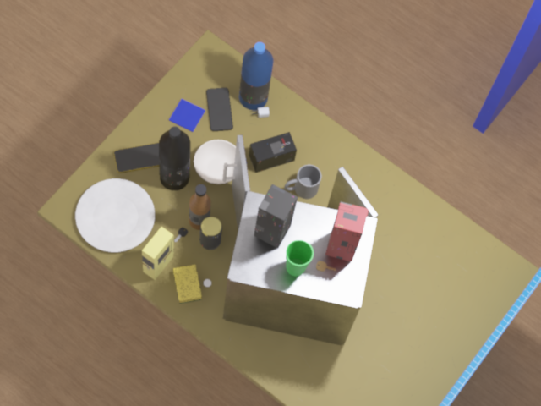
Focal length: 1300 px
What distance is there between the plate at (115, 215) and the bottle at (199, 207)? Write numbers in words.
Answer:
one foot
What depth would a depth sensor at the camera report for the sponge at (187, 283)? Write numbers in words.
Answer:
twelve feet
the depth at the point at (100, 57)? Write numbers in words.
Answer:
fifteen feet
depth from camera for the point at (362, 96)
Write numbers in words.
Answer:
fifteen feet
